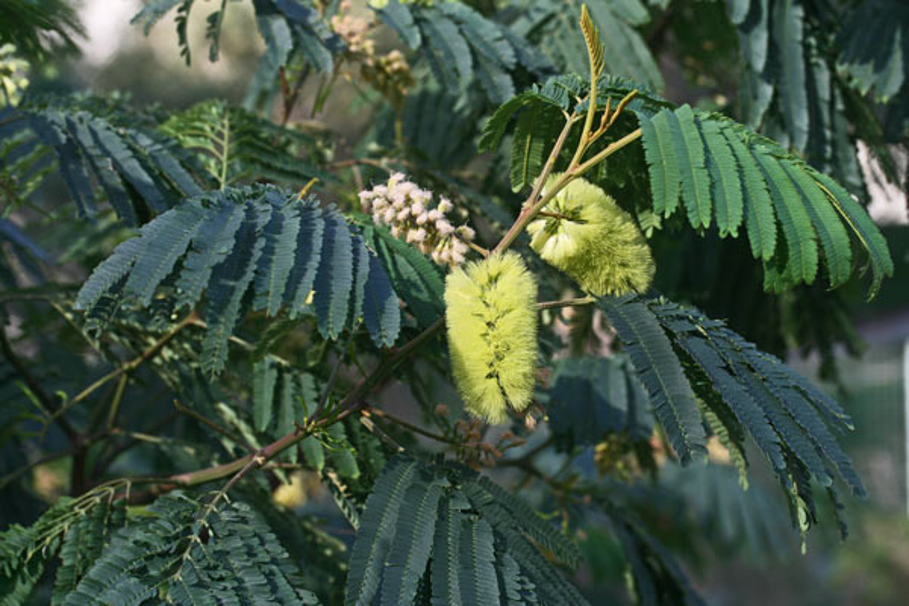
how far away is the cluster of buds at pixel (x=418, y=220) from the camera in this shot
Use centimeters.
55.1 cm
What's the camera depth reading for the thin twig at pixel (x=128, y=365)? Use centimeters.
69.3 cm
What's the camera's distance to the surface at (x=70, y=161)? Use centimeters.
63.7 cm
How far is the surface at (x=752, y=199) from where the picture was taken? Use centimeters.
54.6 cm
How far does the camera sit from the surface at (x=517, y=314)? Use centimeters.
50.7 cm
Please report the distance between the lens and the surface at (x=338, y=264). Use centimeters.
53.3 cm
